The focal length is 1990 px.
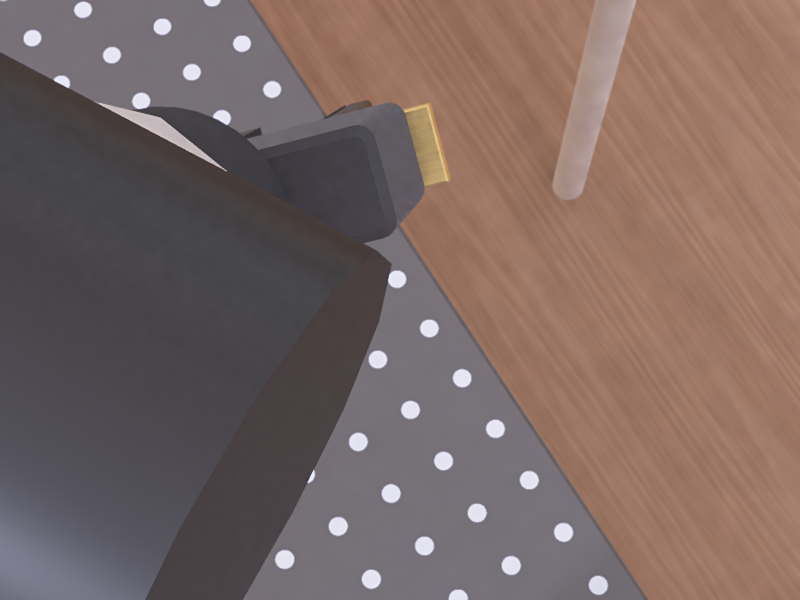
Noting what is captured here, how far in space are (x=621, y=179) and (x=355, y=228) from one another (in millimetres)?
1343

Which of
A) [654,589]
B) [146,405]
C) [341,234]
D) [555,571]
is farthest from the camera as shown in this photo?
[654,589]

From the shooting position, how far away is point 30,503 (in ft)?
0.95

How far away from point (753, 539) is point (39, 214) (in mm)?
1463

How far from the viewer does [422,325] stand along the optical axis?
0.98 metres

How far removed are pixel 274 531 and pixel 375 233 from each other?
11.6 cm

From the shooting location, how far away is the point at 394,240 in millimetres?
994

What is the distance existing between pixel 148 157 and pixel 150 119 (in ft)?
0.25

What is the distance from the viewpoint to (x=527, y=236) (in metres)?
1.78

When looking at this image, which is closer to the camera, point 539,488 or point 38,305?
point 38,305

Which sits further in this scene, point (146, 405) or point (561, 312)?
point (561, 312)

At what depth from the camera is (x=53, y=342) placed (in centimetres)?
29.3

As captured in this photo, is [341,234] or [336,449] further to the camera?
[336,449]

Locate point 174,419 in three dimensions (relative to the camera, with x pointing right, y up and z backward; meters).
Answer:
(-0.033, -0.017, -0.290)

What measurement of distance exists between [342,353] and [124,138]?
0.06 meters

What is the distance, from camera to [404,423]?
96.7cm

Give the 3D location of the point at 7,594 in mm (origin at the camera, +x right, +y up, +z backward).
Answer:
(-58, -43, -292)

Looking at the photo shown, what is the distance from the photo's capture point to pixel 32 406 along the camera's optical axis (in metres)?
0.29

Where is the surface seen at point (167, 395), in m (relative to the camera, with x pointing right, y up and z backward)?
(-0.034, -0.014, -0.291)

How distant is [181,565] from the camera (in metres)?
0.30

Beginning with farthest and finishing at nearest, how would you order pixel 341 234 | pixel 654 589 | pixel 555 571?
1. pixel 654 589
2. pixel 555 571
3. pixel 341 234

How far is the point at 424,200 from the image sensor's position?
1790mm
